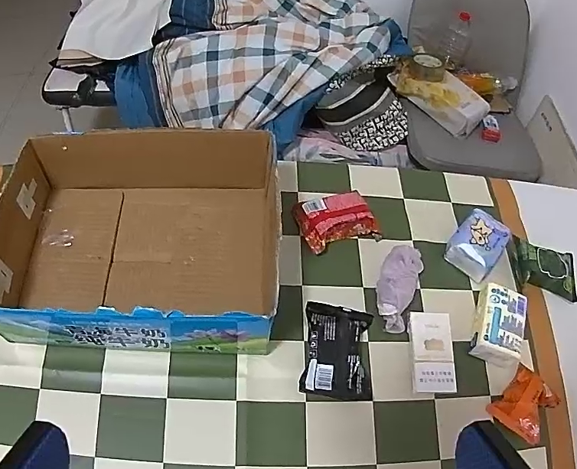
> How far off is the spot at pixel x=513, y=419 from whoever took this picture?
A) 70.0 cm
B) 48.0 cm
B) 48.0 cm
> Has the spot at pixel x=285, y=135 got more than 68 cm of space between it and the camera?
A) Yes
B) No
A) Yes
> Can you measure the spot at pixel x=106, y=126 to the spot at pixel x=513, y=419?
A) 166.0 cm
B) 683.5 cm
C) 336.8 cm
A) 166.0 cm
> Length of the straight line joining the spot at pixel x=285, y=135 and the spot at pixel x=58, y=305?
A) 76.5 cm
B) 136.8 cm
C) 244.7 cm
A) 76.5 cm
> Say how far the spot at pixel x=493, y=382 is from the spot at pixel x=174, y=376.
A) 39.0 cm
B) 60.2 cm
A) 39.0 cm
